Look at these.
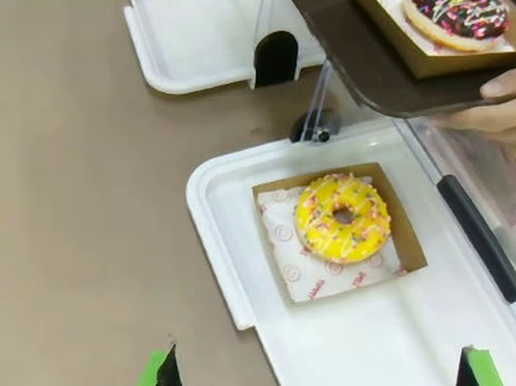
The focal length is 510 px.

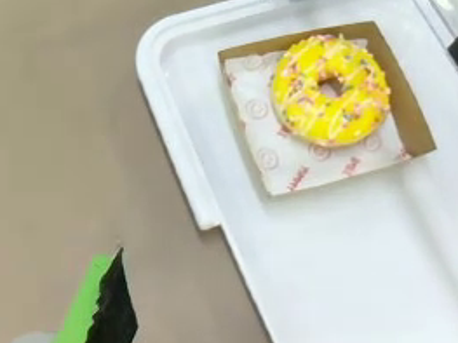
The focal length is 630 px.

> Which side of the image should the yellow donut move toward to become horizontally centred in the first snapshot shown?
left
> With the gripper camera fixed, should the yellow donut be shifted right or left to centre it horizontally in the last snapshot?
left
